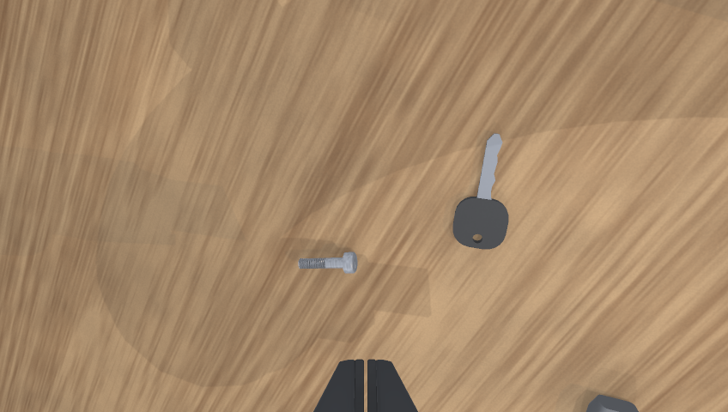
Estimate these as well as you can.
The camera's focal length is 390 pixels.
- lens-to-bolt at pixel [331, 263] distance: 175 millimeters
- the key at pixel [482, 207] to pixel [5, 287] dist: 289 millimeters
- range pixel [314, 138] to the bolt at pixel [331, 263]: 56 millimeters
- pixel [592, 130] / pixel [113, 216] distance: 230 millimeters
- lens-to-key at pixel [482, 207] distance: 156 millimeters
